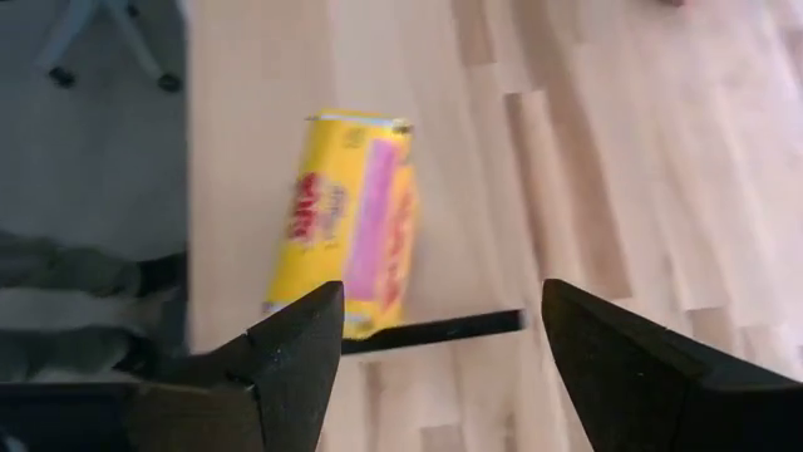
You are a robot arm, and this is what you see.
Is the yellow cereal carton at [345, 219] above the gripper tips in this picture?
Yes.
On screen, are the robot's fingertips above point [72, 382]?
Yes.
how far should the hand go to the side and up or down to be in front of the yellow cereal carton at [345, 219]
0.032 m left and 0.011 m up, then it's aligned.
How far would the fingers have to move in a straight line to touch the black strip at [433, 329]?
Looks like 0.114 m.
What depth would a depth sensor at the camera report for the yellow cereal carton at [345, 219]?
That's 0.134 m.
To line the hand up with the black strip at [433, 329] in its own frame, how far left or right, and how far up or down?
Aligning the claw with the black strip at [433, 329] in the gripper's own frame takes 0.002 m right and 0.071 m down.
